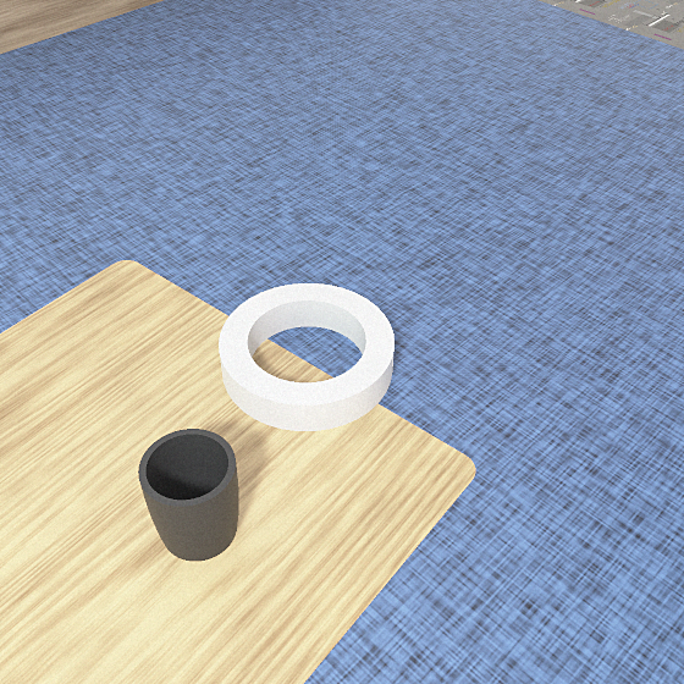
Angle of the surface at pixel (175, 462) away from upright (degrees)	2
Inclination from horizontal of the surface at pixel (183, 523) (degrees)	89
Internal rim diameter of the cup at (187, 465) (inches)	1.6
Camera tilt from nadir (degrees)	46
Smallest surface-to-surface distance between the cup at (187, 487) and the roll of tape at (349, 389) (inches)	2.3
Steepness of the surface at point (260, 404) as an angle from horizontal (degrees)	89
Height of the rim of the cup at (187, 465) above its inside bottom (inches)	2.1
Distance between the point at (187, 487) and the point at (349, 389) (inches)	4.4
